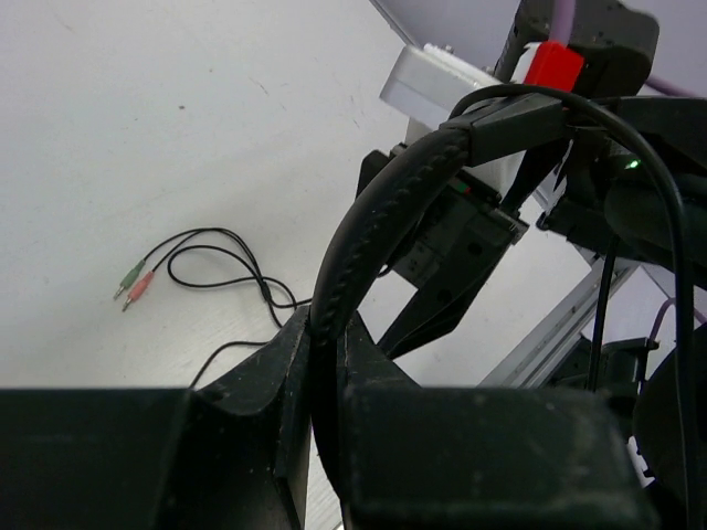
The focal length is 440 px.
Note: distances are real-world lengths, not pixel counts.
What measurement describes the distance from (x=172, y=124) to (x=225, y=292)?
0.716 feet

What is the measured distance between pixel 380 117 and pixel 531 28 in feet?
1.44

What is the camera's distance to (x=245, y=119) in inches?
21.60

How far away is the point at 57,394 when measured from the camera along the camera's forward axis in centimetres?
3.4

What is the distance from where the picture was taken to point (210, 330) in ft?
1.45

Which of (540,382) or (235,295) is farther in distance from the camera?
(540,382)

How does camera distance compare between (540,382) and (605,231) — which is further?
(540,382)

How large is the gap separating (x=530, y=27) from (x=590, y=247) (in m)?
0.14

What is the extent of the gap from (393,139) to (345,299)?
0.55 m

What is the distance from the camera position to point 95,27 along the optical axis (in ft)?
1.72

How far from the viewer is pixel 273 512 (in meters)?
0.07

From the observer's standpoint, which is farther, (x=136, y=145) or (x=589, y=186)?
(x=136, y=145)

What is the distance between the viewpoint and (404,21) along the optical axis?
2.494ft

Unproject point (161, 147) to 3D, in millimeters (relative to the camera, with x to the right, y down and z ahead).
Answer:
(-211, -140, 497)

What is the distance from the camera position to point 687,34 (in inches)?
19.82

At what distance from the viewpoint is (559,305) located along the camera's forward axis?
0.60m

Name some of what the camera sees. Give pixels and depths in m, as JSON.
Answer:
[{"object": "headband", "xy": [381, 211], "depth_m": 0.109}]

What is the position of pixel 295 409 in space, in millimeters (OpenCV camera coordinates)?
(-9, 24, 76)
